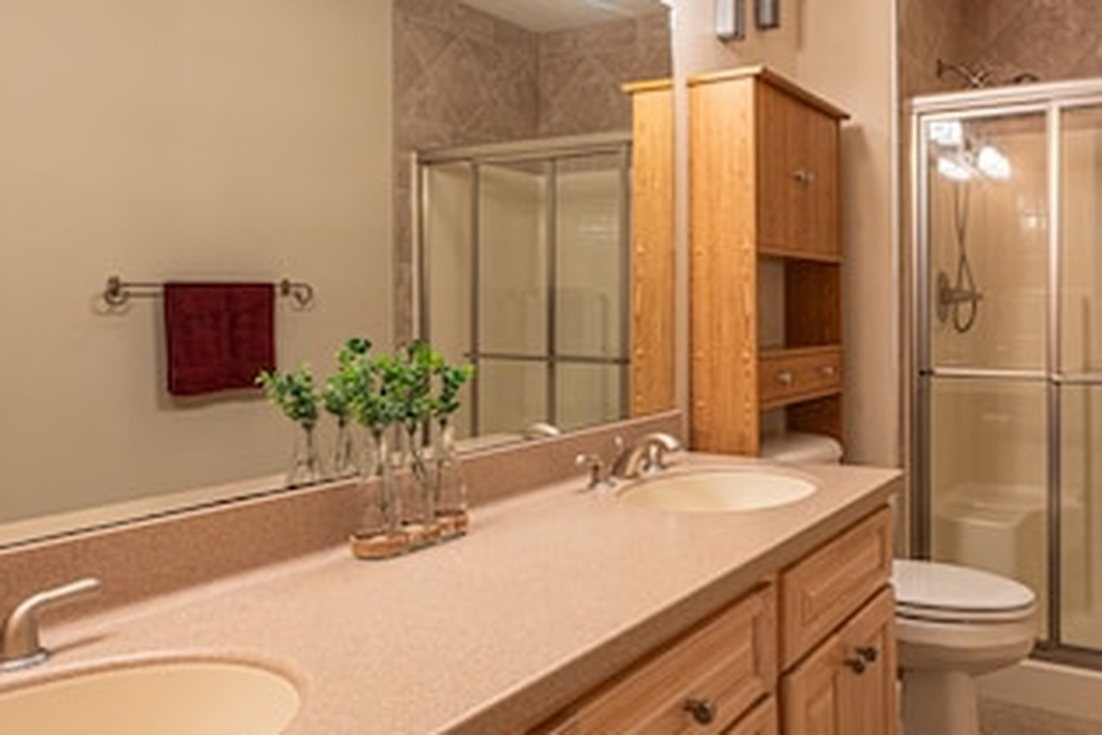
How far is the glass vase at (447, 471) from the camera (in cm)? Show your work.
Endpoints: (439, 417), (453, 538)
Physical span ~ 19.2 cm
Apparent span = sqrt((453 - 439)**2 + (538 - 417)**2) = 122 px
Focal length ~ 920 px
Depth = focal length * physical span / apparent span = 920 * 19.2 / 122 = 144.8 cm
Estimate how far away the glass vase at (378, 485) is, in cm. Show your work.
Endpoints: (389, 425), (375, 543)
Physical span ~ 17.6 cm
Apparent span = sqrt((389 - 375)**2 + (543 - 425)**2) = 119 px
Depth = focal length * physical span / apparent span = 920 * 17.6 / 119 = 136.1 cm
